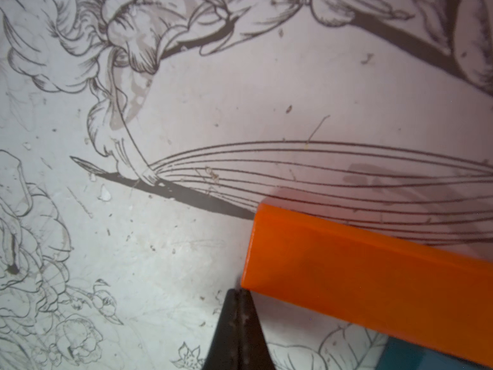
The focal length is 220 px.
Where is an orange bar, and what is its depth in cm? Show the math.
Location: (383, 289)
Opposite edges: (377, 331), (405, 241)
Size in the image = √((405 − 377)² + (331 − 241)²) = 94 px
Physical size ≈ 3.1 cm
Depth = focal length × physical size / size in the image = 220 × 3.1 / 94 = 7.3 cm
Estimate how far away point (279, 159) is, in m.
0.087
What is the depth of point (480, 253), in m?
0.079
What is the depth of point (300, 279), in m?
0.077
